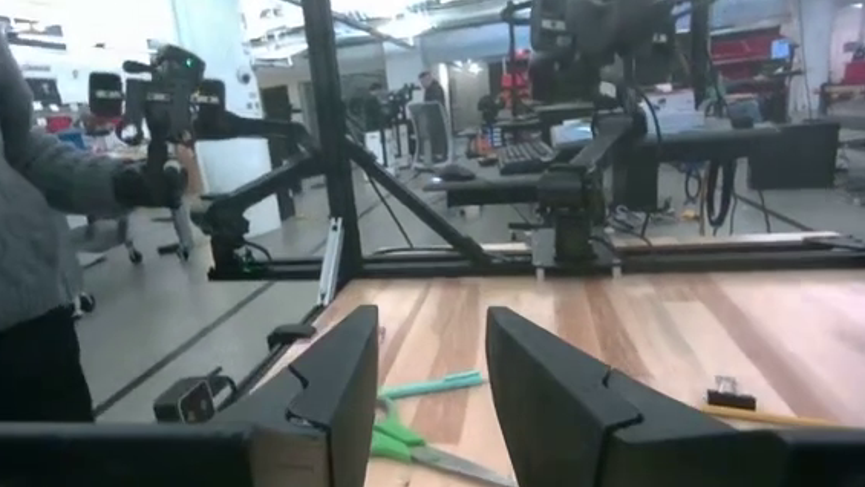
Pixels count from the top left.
Right now, the green-handled scissors is 33.8 centimeters from the gripper tips.
